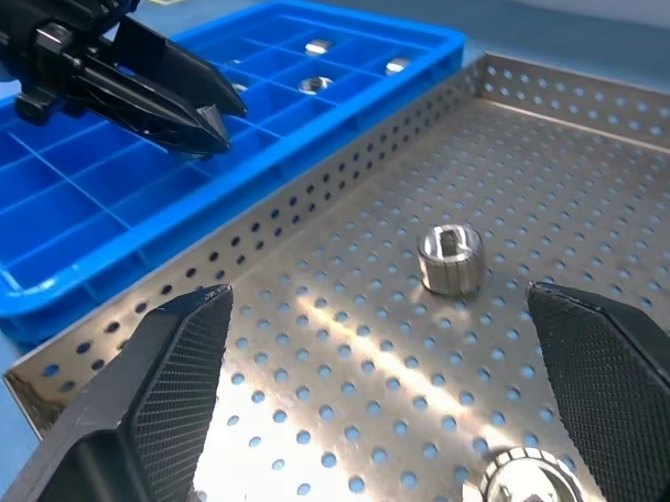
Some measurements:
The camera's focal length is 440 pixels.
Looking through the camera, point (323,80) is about 40.5 centimeters away.
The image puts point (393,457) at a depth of 19.1 centimeters.
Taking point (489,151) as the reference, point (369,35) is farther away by 7.7 centimeters.
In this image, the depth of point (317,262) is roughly 27.9 centimeters.
